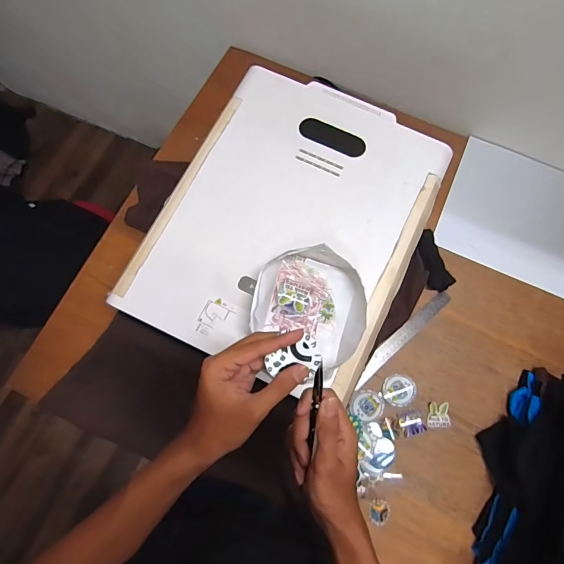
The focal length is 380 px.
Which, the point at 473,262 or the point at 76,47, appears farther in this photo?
the point at 76,47

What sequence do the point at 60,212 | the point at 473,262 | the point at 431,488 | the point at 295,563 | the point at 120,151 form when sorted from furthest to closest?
the point at 120,151, the point at 60,212, the point at 473,262, the point at 431,488, the point at 295,563

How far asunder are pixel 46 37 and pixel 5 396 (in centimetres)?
145.0

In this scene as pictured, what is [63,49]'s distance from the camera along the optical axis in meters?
1.631

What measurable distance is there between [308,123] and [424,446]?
24.55 inches

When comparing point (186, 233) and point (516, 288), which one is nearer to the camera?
point (186, 233)

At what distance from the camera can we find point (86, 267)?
77.6 cm

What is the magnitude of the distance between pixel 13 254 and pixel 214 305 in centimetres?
87.0

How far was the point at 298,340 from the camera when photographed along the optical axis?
1.241 ft

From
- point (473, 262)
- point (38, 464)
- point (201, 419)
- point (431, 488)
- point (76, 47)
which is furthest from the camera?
point (76, 47)

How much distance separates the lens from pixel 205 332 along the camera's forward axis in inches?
22.86

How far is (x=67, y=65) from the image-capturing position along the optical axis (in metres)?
1.689

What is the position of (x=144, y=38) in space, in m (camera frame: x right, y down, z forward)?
(-0.586, -1.038, 1.643)

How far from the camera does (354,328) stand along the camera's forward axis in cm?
57.4

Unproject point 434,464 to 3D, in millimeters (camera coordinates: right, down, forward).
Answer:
(279, 335, 682)

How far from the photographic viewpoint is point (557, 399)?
2.050 feet

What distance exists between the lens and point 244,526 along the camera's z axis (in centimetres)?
50.7

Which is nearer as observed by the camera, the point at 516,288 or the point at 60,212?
the point at 516,288

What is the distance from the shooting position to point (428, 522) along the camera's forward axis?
25.86 inches

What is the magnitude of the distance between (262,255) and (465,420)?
1.606 ft

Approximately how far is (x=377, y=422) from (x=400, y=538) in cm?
19.2

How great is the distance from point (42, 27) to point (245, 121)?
1.469 metres

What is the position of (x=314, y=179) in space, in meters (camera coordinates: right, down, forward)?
(0.055, -0.175, 0.647)
